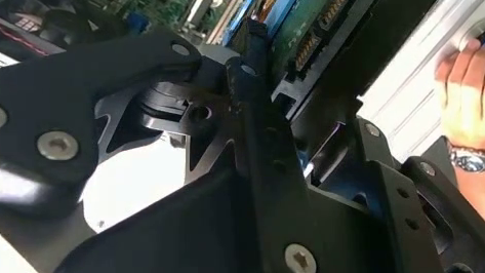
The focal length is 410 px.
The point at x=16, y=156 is 405 millimetres above the table.
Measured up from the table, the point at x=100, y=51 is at 368 millimetres.
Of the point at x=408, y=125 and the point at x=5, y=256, the point at x=408, y=125 is lower.
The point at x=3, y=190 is 408 millimetres above the table.
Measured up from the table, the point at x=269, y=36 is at 311 millimetres.
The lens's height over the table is 453 millimetres.
